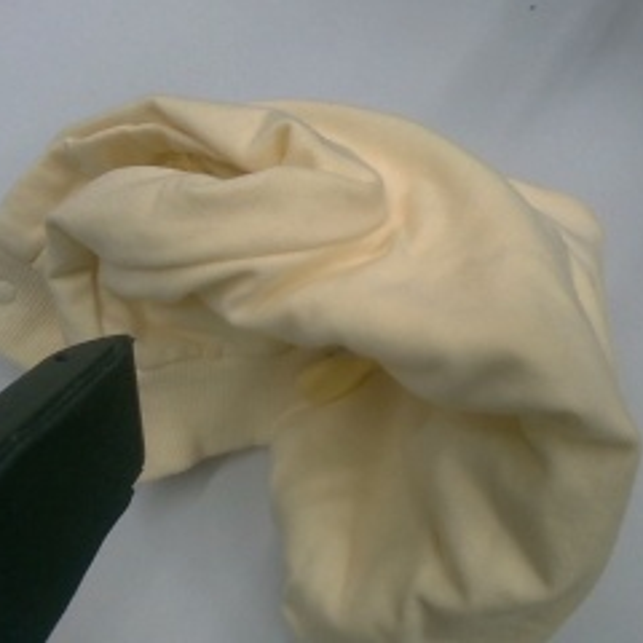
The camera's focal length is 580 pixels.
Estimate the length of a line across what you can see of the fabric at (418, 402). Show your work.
Real size ≈ 17.7 cm
Opposite edges: (108, 116), (601, 570)
Size in pixels = √((601 - 108)² + (570 - 116)²) = 670 px
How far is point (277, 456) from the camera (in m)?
0.191
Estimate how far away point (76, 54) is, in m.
0.290
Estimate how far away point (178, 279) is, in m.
0.142
